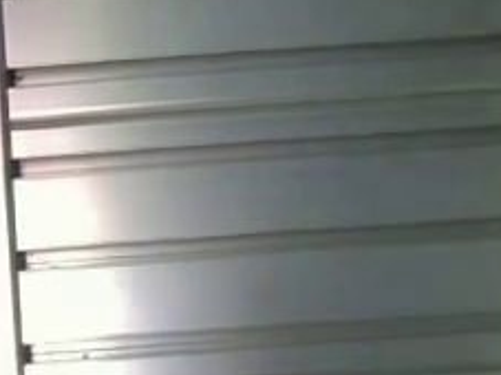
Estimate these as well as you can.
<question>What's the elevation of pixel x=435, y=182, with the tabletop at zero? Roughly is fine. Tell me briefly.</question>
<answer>Measured up from the tabletop, pixel x=435, y=182 is at 0 cm.</answer>
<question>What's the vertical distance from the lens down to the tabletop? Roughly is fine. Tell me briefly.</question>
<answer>The lens's height over the tabletop is 37 cm.</answer>
